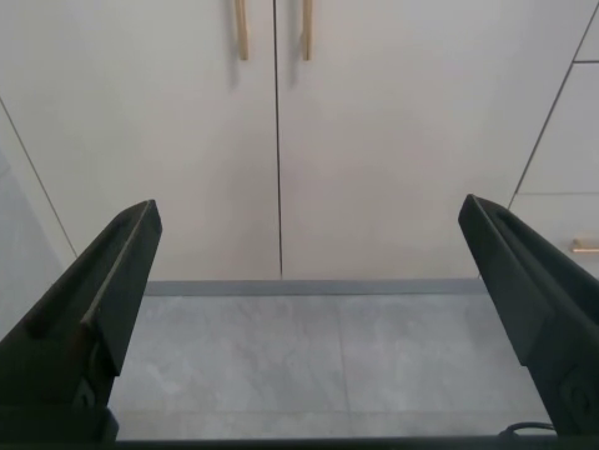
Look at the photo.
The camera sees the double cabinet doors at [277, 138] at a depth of 0.63 metres.
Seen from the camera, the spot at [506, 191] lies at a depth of 0.72 metres.
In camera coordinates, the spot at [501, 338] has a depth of 0.90 metres.
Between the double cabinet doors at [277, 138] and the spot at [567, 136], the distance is 0.45 metres.
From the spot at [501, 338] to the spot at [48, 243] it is 0.96 metres.
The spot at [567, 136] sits 0.65 metres from the camera.
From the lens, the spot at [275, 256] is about 0.81 metres away.
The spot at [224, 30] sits 0.51 metres from the camera.
